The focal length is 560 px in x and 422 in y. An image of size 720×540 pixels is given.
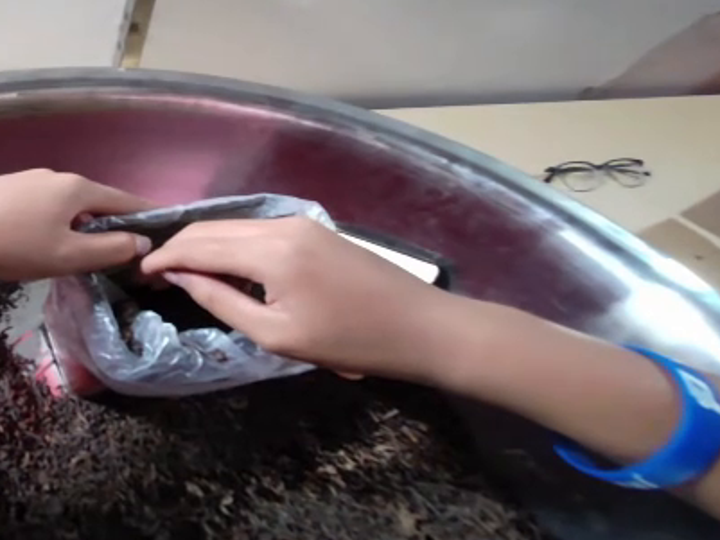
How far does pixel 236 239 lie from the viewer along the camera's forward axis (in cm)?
24.2

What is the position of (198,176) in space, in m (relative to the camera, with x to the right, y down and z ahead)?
(-0.123, -0.099, 0.472)

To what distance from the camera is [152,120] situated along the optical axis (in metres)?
0.400

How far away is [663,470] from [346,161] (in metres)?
0.290

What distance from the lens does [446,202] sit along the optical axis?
460 mm

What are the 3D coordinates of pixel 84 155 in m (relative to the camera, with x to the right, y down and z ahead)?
(-0.196, -0.109, 0.393)

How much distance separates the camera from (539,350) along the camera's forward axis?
0.872 feet

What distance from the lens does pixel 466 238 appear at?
1.548 ft

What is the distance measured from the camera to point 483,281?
0.476 m

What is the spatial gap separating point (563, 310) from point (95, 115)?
34.7 centimetres

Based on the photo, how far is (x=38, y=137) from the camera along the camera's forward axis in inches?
13.84

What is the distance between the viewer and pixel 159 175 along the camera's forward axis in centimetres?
45.2

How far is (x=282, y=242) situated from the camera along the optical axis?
0.771ft

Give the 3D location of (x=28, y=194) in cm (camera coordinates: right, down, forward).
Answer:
(-13.5, -3.8, 21.6)
